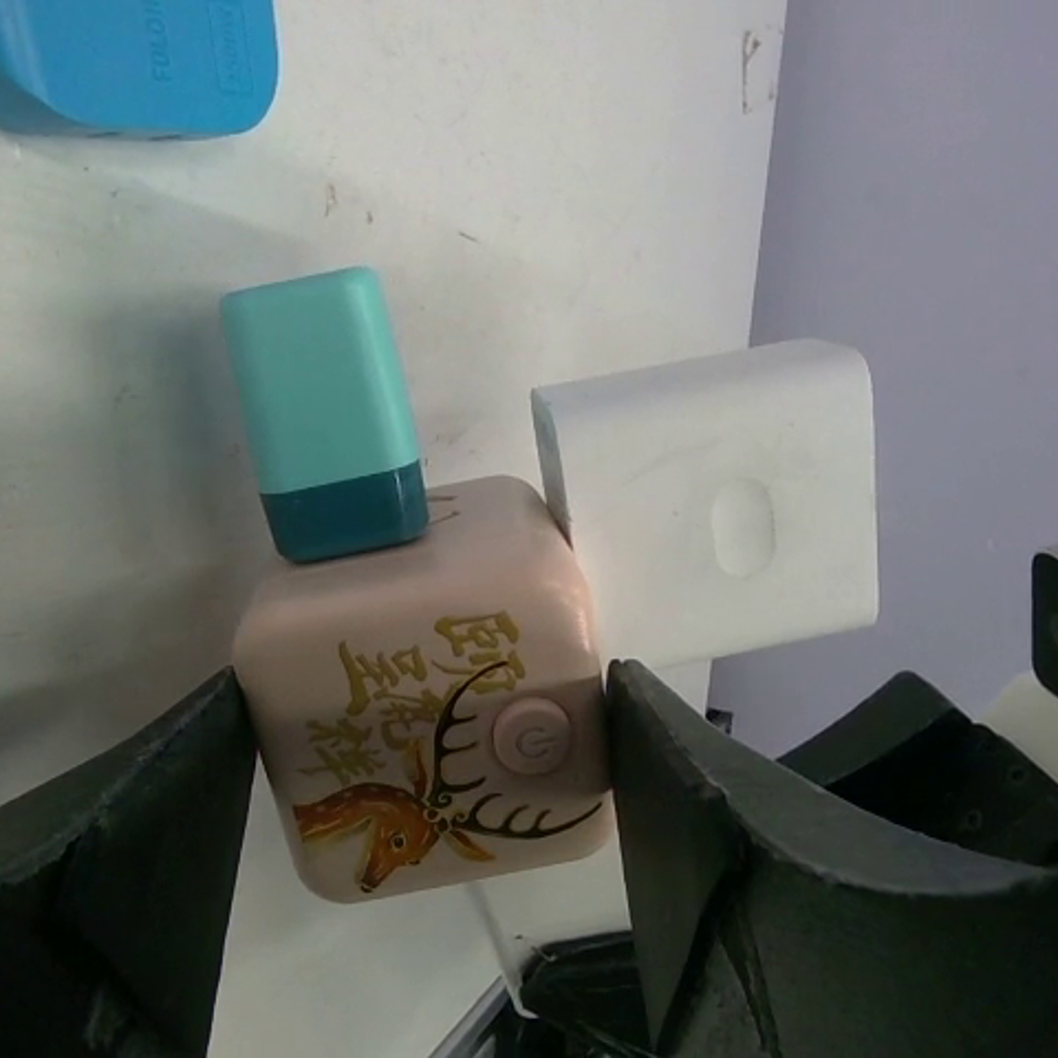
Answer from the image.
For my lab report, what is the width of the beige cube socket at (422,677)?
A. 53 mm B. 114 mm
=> A. 53 mm
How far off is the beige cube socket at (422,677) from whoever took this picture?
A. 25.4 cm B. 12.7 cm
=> B. 12.7 cm
